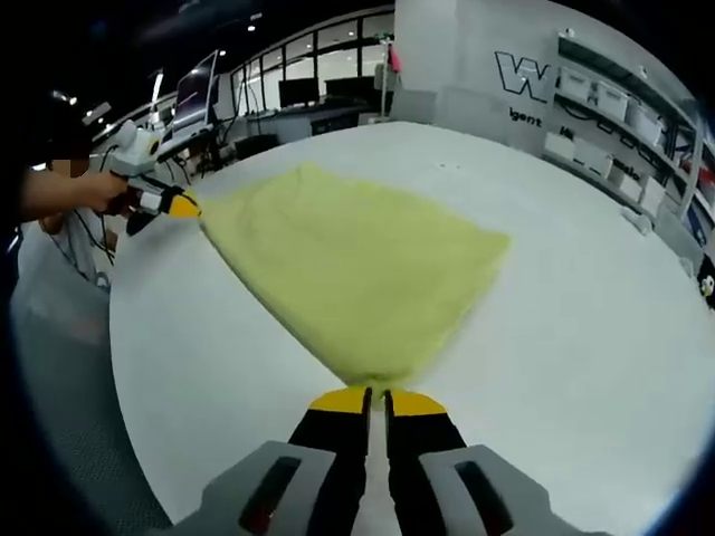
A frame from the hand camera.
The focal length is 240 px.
Query: What's the depth to the garment located at (358, 262), in m? No need to be exact. Return JSON.
Result: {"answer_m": 0.21}
Query: What's the depth to the surface at (220, 112), in m? No need to be exact. Return JSON.
Result: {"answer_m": 3.54}
Query: What's the depth to the surface at (388, 408), in m? No need to be exact. Return JSON.
Result: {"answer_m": 0.09}
